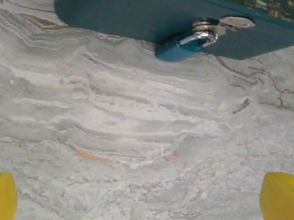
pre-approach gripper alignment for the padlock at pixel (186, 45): Right: 3.1 cm, then up: 0.5 cm.
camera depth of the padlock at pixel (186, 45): 19.5 cm.
